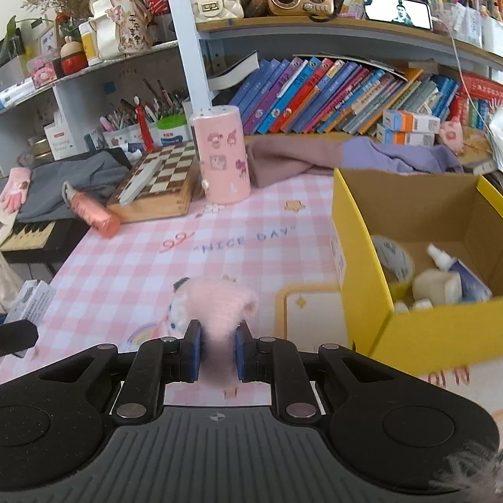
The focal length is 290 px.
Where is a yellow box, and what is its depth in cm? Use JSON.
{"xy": [460, 213], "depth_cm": 29.7}
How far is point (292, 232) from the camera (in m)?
0.412
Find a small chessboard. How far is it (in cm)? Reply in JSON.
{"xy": [177, 158], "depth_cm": 58.6}
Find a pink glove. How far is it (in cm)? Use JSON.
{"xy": [13, 196], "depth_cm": 59.1}
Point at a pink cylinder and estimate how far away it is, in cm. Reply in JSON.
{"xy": [219, 138], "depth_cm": 42.0}
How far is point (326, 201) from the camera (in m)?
0.461
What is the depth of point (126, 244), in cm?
45.7
